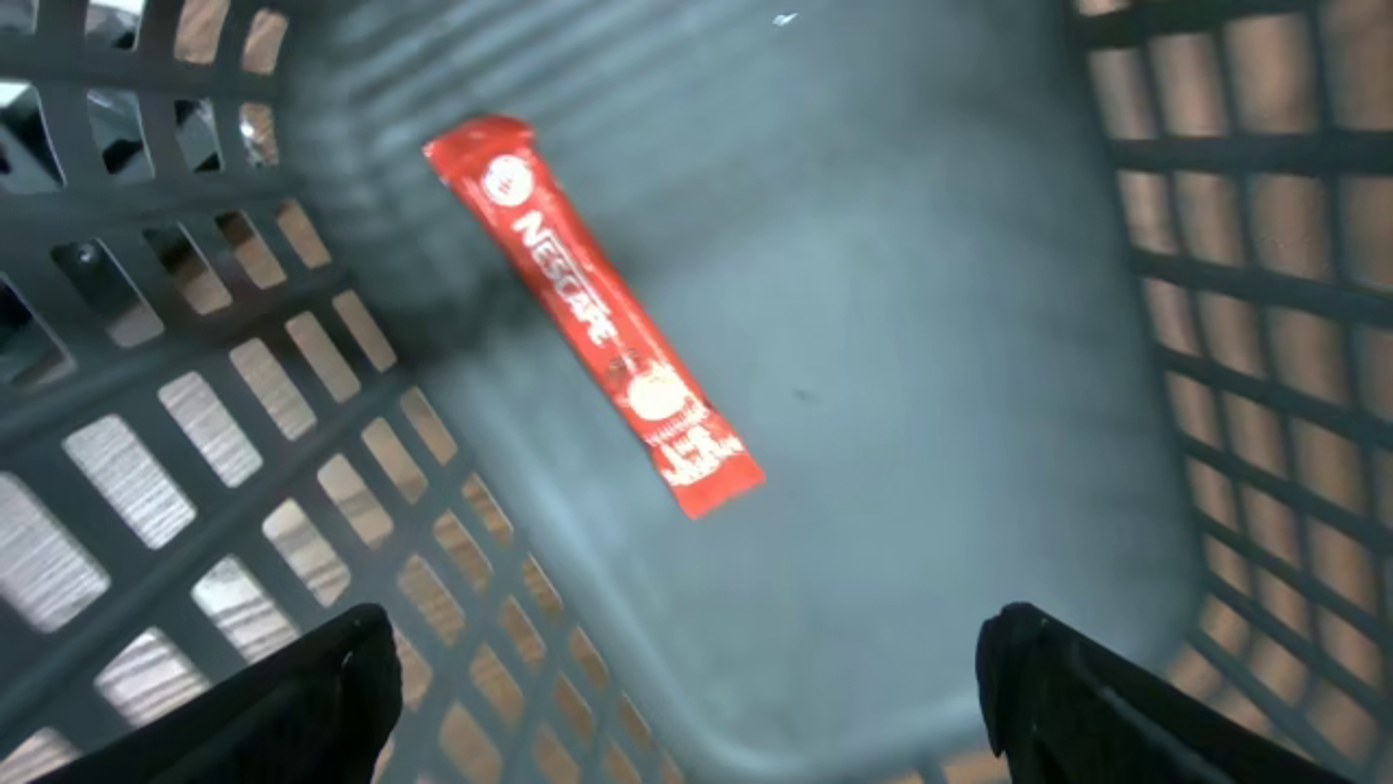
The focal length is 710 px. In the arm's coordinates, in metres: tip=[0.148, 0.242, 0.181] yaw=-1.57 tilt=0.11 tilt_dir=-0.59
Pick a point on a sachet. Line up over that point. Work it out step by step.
Sachet: pixel (593, 312)
Where the gripper would land: (668, 327)
Error right in the picture ≈ -0.026 m
Error up in the picture ≈ 0.006 m
Picture right, in the arm's axes = (cos(yaw), sin(yaw)) = (cos(-1.57), sin(-1.57)) = (0.001, -1.000)
Picture up, in the arm's axes = (-sin(yaw), cos(yaw)) = (1.000, 0.001)
Move = error right × picture right + error up × picture up = -0.026 × (0.001, -1.000) + 0.006 × (1.000, 0.001) = (0.006, 0.026) m
Target = tip + move = (0.148, 0.242) + (0.006, 0.026) = (0.154, 0.268) m
Distance to move = √(0.006² + 0.026²) = 0.027 m
Lined up before moving (within 0.02 m)? 0.027 ≥ 0.02, so no
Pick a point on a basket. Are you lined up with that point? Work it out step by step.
Basket: pixel (177, 436)
Where the gripper would land: (668, 327)
Error right in the picture ≈ -0.104 m
Error up in the picture ≈ 0.005 m, ignoring height (the point only appears below the landing spot because of the viewpoint)
Picture right, in the arm's axes = (cos(yaw), sin(yaw)) = (cos(-1.57), sin(-1.57)) = (0.001, -1.000)
Picture up, in the arm's axes = (-sin(yaw), cos(yaw)) = (1.000, 0.001)
Move = error right × picture right + error up × picture up = -0.104 × (0.001, -1.000) + 0.005 × (1.000, 0.001) = (0.005, 0.104) m
Target = tip + move = (0.148, 0.242) + (0.005, 0.104) = (0.153, 0.346) m
Distance to move = √(0.005² + 0.104²) = 0.104 m
Lined up (within 0.02 m)? 0.104 ≥ 0.02, so no
